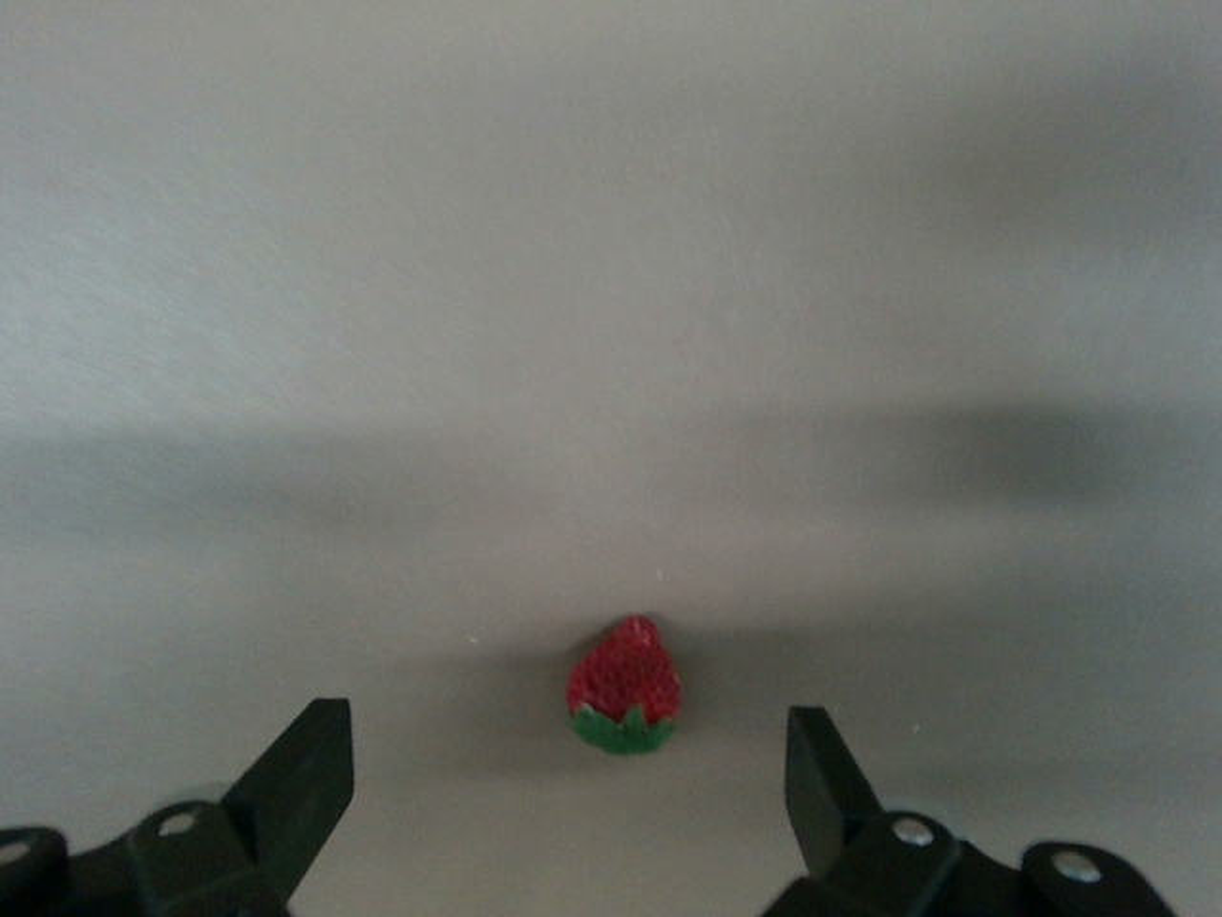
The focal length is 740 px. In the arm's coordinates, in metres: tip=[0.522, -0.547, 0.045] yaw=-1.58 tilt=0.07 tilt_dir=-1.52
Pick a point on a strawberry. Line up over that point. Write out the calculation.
Strawberry: pixel (625, 698)
Going straight down, the gripper lands at: (569, 677)
Gap right in the picture ≈ 0.015 m
Gap up in the picture ≈ -0.004 m
Picture right, in the arm's axes = (cos(yaw), sin(yaw)) = (cos(-1.58), sin(-1.58)) = (-0.009, -1.000)
Picture up, in the arm's axes = (-sin(yaw), cos(yaw)) = (1.000, -0.009)
Move = gap right × picture right + gap up × picture up = 0.015 × (-0.009, -1.000) + (-0.004) × (1.000, -0.009) = (-0.004, -0.015) m
Target = tip + move = (0.522, -0.547) + (-0.004, -0.015) = (0.518, -0.562) m
Length of the move = √((-0.004)² + (-0.015)²) = 0.016 m
Lined up already (within 0.02 m)? 0.016 < 0.02, so yes
